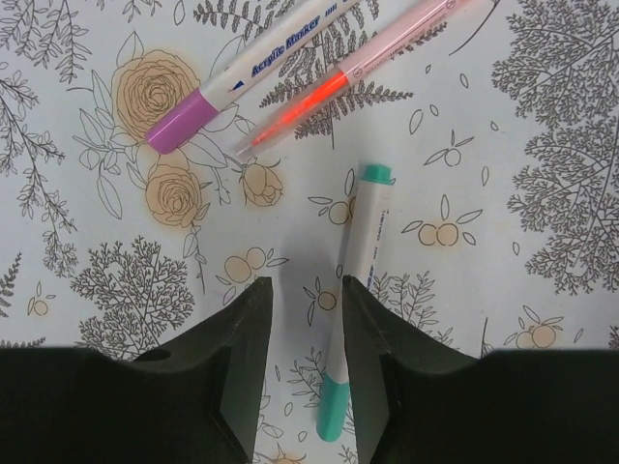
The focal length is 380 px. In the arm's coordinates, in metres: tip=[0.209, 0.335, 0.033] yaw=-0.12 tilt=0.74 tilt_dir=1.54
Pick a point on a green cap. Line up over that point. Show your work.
Green cap: pixel (377, 173)
Where the gripper would land: (310, 274)
Gap right in the picture ≈ 0.027 m
Gap up in the picture ≈ 0.044 m
Picture right, in the arm's axes = (cos(yaw), sin(yaw)) = (cos(-0.12), sin(-0.12)) = (0.993, -0.120)
Picture up, in the arm's axes = (-sin(yaw), cos(yaw)) = (0.120, 0.993)
Move = gap right × picture right + gap up × picture up = 0.027 × (0.993, -0.120) + 0.044 × (0.120, 0.993) = (0.032, 0.040) m
Target = tip + move = (0.209, 0.335) + (0.032, 0.040) = (0.241, 0.375) m
Distance to move = √(0.032² + 0.040²) = 0.051 m
Lined up before moving (within 0.02 m)? 0.051 ≥ 0.02, so no
